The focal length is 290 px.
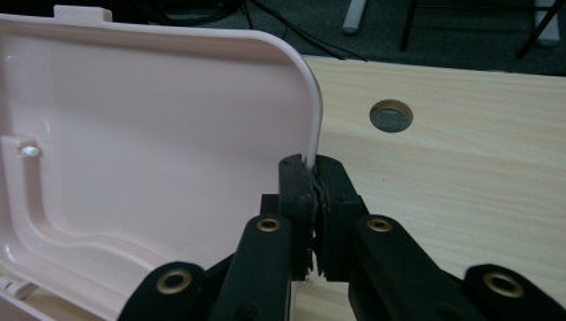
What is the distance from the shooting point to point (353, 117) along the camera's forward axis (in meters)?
0.354

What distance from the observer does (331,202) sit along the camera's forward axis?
0.078 m

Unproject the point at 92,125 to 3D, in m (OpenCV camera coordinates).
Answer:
(-0.131, -0.024, 0.199)

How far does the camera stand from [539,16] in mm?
1165

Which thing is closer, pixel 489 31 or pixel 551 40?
pixel 551 40

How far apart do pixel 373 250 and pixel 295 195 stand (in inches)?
1.01

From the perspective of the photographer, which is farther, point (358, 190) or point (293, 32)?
point (293, 32)

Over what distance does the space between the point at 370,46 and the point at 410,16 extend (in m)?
0.201

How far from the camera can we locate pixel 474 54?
1137mm

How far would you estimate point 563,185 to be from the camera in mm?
275

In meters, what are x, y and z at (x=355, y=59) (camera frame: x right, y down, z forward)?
(0.312, -0.427, 1.232)

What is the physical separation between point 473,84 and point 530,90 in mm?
58

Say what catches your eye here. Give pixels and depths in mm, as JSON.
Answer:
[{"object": "pink lid", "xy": [160, 154], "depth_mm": 186}]

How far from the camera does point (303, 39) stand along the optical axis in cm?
134.7

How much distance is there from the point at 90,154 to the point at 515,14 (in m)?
1.603

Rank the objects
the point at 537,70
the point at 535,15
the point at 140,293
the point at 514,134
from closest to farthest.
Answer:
the point at 140,293, the point at 514,134, the point at 537,70, the point at 535,15

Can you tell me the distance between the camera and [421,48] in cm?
119.7

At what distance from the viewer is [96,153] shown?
0.664ft
